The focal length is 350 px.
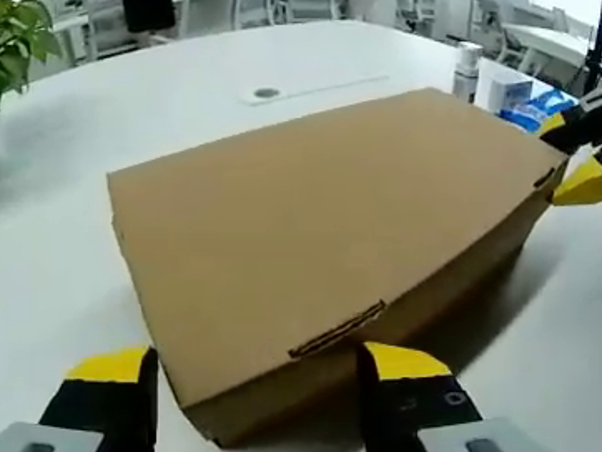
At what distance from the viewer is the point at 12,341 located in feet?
0.613

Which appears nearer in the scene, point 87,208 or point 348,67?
point 87,208

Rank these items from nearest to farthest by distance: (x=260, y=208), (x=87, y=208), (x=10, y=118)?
(x=260, y=208)
(x=87, y=208)
(x=10, y=118)

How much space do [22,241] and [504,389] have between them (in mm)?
420

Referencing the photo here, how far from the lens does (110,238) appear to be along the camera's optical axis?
0.906ft

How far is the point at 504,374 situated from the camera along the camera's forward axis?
0.620ft

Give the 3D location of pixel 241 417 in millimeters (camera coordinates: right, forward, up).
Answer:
(-20, 116, -72)

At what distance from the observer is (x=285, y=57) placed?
0.700 metres

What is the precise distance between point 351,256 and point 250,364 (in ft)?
0.191

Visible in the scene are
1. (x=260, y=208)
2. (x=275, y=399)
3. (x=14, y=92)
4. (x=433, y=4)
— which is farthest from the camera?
(x=433, y=4)

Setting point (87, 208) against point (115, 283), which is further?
point (87, 208)

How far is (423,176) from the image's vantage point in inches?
7.10

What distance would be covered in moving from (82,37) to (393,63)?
303.4cm

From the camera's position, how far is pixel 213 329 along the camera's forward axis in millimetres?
112

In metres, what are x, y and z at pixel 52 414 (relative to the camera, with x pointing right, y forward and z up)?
(-0.059, 0.062, -0.049)

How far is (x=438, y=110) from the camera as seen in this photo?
24.8 cm

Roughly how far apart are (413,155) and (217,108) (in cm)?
36.8

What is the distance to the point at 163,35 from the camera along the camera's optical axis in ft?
6.250

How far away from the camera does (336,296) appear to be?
4.85 inches

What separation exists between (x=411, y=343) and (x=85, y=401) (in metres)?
0.189

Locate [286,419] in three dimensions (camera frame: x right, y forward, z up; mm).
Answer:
(-5, 174, -108)

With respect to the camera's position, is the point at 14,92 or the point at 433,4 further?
the point at 433,4

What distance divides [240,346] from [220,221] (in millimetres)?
62
